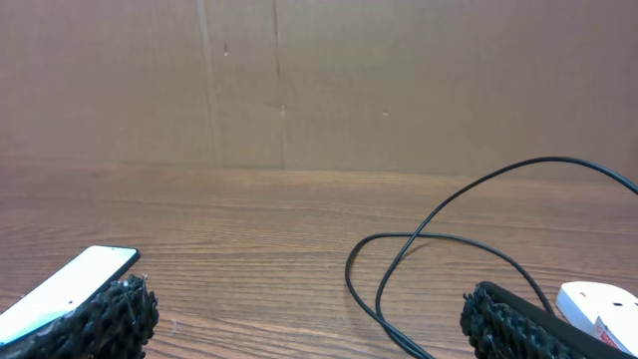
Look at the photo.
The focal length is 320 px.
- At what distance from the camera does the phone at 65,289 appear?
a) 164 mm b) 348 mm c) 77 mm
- b) 348 mm
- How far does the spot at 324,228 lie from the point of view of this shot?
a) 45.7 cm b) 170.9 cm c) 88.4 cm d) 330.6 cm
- a) 45.7 cm
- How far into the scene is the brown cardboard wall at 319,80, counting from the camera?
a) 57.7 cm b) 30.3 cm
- a) 57.7 cm
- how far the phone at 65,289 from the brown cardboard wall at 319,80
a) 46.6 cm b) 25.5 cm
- a) 46.6 cm
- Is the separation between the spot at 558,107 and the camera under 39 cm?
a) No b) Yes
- a) No
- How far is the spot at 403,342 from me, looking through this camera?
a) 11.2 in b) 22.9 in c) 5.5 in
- a) 11.2 in
